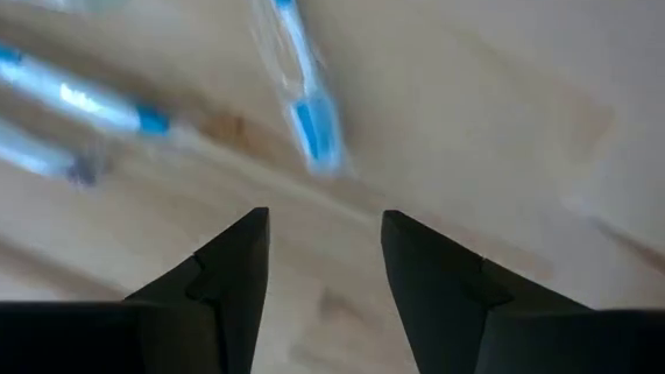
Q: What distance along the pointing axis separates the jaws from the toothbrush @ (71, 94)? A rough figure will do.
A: Around 6 cm forward.
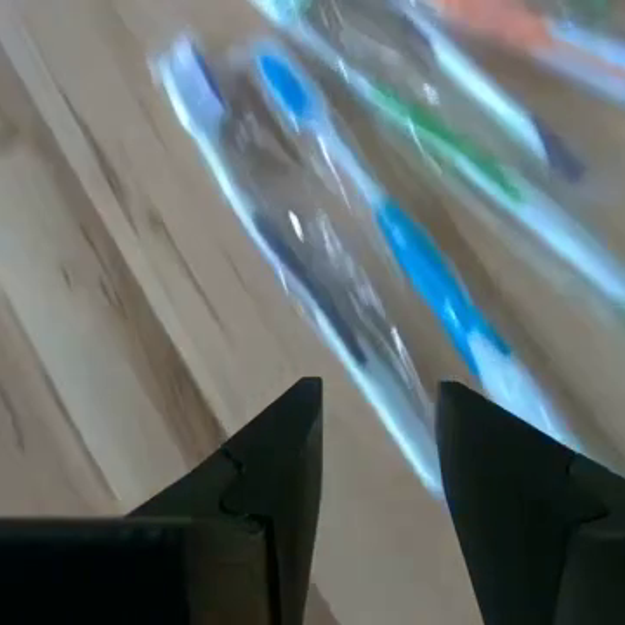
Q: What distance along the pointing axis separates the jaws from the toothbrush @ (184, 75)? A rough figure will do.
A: Around 12 cm forward.
